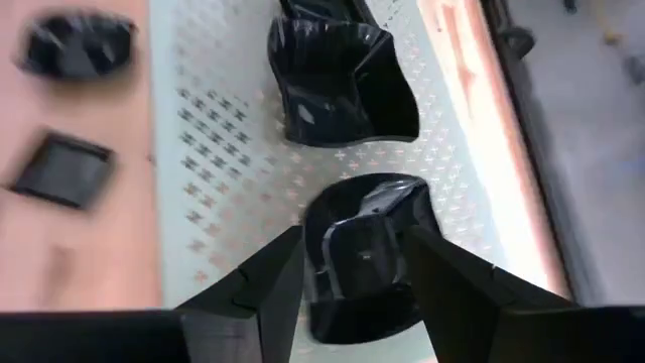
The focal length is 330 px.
I need to move sideways to line up with the smaller dish near <77, 46>, and the move is 10 in left.
The square plate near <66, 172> lies roughly 12 in from the fingertips.
By my estimate, the smaller dish near <77, 46> is 12 in from the camera.
The gripper, to aim squarely at the smaller dish near <77, 46>, must move in the image up.
